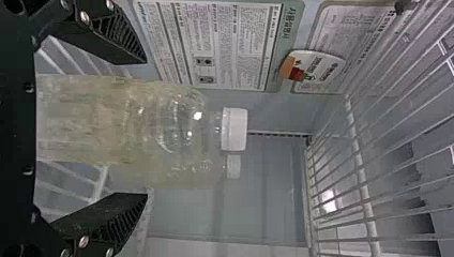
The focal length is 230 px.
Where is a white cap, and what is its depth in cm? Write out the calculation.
Position in the image: (233, 132)
Endpoints: (234, 108), (234, 150)
Apparent size = 150 - 108 = 42 px
Real size ≈ 2.9 cm
Distance from the camera = focal length × real size / apparent size = 230 × 2.9 / 42 = 15.9 cm
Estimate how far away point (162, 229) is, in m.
0.392
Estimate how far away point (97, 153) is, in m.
0.149
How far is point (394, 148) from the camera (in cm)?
19.3
